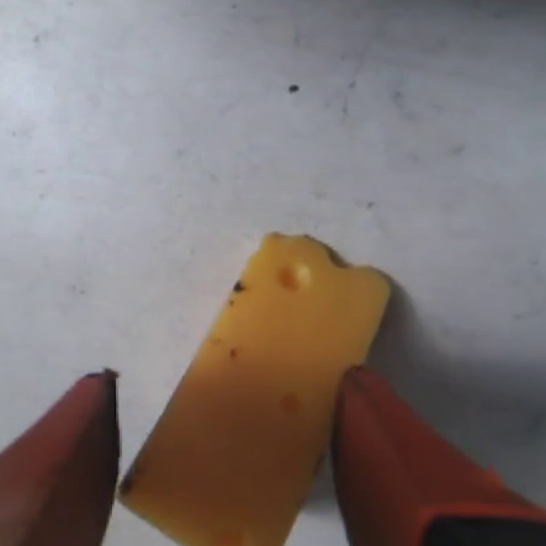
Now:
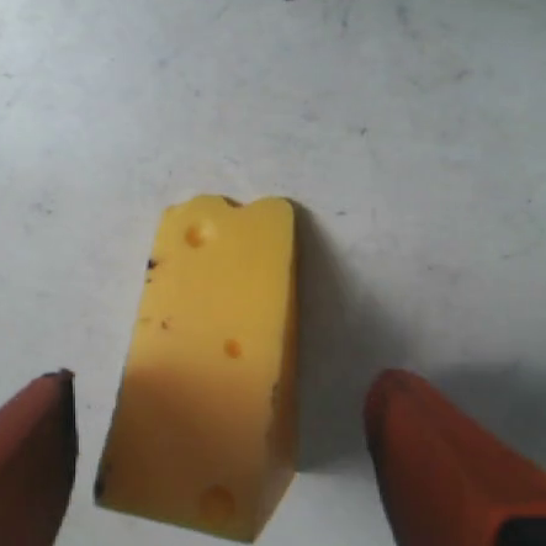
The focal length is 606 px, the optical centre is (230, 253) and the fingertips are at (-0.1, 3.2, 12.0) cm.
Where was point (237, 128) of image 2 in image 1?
[252, 207]
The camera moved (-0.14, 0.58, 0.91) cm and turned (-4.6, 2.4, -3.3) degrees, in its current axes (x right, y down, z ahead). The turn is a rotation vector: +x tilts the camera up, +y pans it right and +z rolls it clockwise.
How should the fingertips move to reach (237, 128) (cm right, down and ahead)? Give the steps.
In image 1: (252, 207)
Lens distortion: small
With the camera's turn undone = (252, 207) rotated by (4.6, -2.4, 3.3) degrees = (231, 158)
Parallax in y = 158 − 128 = 30 px
Pixels from centre = 158 − 253 = -95 px
Depth = (focal length × move down − pixels from centre × move ahead) / parallax = (606 × 0.58 − (-95) × 0.91) / 30 = (351.48 − (-86.45)) / 30 = 437.93 / 30 = 14.6 cm
Right of the camera = (x − centre x) × depth / focal length = (237 − 230) × 14.6 / 606 = 0.2 cm
Down from the camera = (y − centre y) × depth / focal length = (128 − 253) × 14.6 / 606 = -3.0 cm
Offset = (right, down, depth) − fingertips = (0.2, -3.0, 14.6) − (-0.1, 3.2, 12.0) = (0.3, -6.2, 2.6) cm
Between the fingers? no
